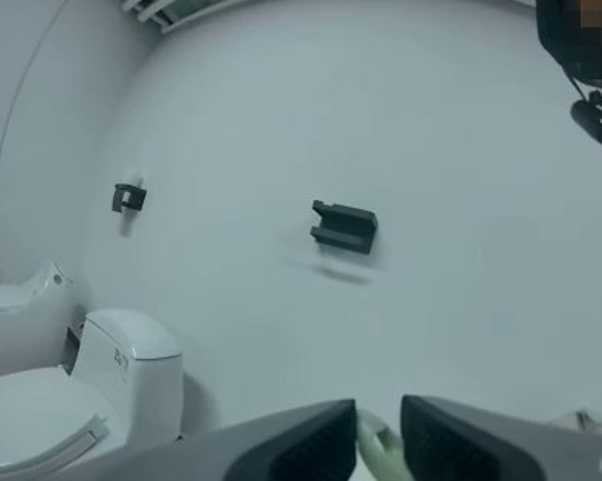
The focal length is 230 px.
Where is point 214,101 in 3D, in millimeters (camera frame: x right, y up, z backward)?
(-444, 675, -1107)

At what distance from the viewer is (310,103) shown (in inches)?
33.63

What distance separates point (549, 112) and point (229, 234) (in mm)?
1243

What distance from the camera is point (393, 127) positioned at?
0.696m

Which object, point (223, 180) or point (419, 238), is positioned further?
point (223, 180)

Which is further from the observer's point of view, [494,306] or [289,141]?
[289,141]

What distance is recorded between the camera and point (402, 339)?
54.2 centimetres

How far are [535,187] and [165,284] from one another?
141.4 centimetres

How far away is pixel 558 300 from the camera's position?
36.8cm

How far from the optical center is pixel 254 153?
0.901m

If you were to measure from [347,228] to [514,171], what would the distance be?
1.807 feet

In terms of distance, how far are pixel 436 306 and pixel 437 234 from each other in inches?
8.10

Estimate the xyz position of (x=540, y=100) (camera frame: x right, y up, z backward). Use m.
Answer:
(0.795, 0.585, -0.505)

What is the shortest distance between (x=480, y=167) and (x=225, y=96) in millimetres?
1129

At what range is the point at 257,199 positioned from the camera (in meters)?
0.843

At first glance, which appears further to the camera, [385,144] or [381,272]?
[385,144]

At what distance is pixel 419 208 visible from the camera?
23.81 inches

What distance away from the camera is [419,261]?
572 millimetres

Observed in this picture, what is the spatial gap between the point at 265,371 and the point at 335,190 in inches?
24.79

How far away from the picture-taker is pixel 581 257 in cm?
35.8

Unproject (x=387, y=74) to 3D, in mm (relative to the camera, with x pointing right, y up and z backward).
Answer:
(277, 644, -760)
